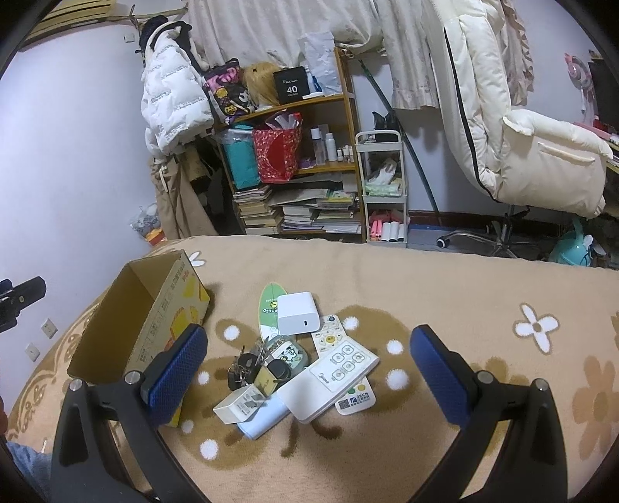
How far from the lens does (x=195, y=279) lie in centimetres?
36.3

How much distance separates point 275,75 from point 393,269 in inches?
37.31

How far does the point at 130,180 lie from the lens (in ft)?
3.578

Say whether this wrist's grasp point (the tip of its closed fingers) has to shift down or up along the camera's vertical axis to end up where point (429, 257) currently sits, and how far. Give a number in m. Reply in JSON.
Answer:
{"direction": "up", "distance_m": 0.035}

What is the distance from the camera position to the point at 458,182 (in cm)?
103.4

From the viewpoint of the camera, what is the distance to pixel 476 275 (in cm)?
33.3

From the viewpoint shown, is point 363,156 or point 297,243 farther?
point 363,156

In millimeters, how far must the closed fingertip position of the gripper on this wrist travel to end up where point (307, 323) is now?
165

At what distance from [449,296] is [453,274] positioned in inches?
2.28

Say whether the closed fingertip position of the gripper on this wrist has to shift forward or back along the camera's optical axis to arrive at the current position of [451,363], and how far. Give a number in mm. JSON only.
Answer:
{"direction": "back", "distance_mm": 61}

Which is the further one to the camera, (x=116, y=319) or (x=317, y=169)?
(x=317, y=169)

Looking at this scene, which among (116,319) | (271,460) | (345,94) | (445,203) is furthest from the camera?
(445,203)

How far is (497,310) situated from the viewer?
261 mm

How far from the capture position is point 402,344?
26.4 centimetres

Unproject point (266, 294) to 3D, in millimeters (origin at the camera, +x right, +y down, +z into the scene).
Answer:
(-68, 60, 382)

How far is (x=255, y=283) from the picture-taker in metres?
0.418

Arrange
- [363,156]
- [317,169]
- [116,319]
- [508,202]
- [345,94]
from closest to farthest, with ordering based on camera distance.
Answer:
[116,319]
[508,202]
[345,94]
[363,156]
[317,169]

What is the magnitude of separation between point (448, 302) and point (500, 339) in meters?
0.101

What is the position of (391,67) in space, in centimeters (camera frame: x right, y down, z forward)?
(37.0, -84.9, 76.7)

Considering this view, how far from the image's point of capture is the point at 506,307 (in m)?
0.260

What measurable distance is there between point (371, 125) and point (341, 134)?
0.165m

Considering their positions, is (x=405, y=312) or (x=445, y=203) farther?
(x=445, y=203)

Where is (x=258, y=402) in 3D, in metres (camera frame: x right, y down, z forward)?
(-0.053, 0.153, 0.214)

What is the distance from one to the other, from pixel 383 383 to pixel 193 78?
116.3 centimetres

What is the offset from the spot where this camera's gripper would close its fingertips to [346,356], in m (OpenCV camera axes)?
(0.040, 0.069, 0.110)

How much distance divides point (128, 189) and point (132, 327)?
120.0 centimetres

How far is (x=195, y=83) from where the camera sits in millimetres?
714
